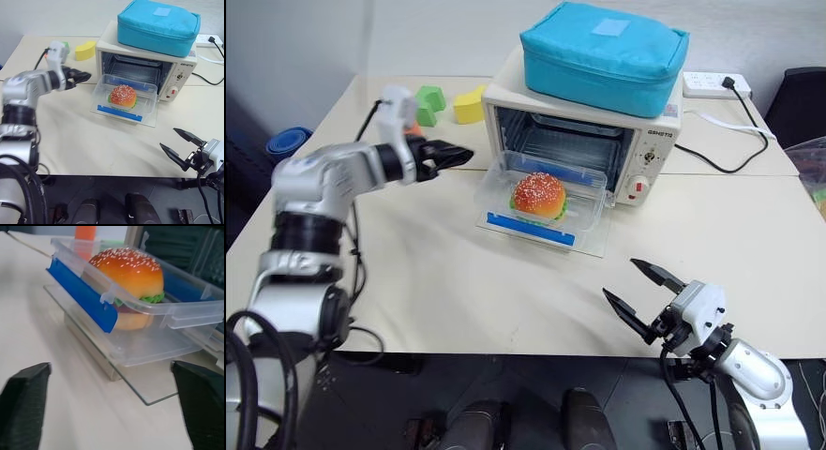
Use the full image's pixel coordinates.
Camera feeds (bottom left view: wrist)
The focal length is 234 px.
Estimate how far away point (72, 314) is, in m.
0.29
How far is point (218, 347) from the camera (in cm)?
27.0
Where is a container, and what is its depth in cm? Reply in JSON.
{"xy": [190, 313], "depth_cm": 20.5}
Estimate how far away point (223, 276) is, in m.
0.43
